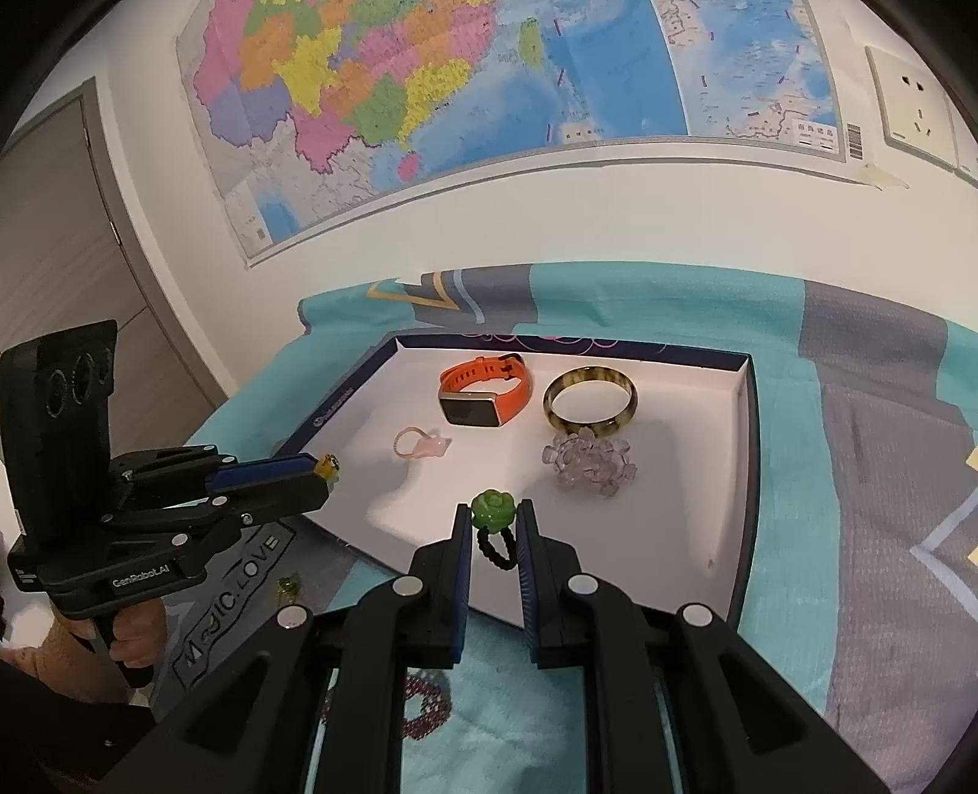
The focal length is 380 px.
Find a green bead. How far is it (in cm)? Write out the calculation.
Position in the image: (494, 511)
Opposite edges: (488, 531), (497, 490)
Size in pixels = √((497 - 488)² + (531 - 490)²) = 42 px
True size ≈ 1.4 cm
Distance from the camera = focal length × true size / size in pixels = 380 × 1.4 / 42 = 12.7 cm
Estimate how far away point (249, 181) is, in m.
0.44
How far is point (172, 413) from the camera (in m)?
1.01
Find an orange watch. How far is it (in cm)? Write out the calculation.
Position in the image: (474, 409)
Opposite edges: (438, 396), (531, 387)
Size in pixels = √((531 - 438)² + (396 - 387)²) = 93 px
True size ≈ 6.3 cm
Distance from the camera = focal length × true size / size in pixels = 380 × 6.3 / 93 = 25.7 cm
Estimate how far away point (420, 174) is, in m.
0.33
